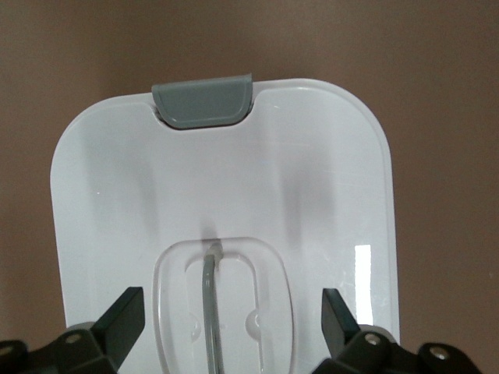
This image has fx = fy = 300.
Question: In top-left-origin pixel coordinates, would checking whether the y of the thin grey handle is below the y of the grey clip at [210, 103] numerically return true? Answer in JSON.
Answer: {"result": "no"}

Question: Which side of the photo, bottom or top, should a crop start from so that the thin grey handle disappears before the lid? Answer in JSON.
Answer: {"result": "bottom"}

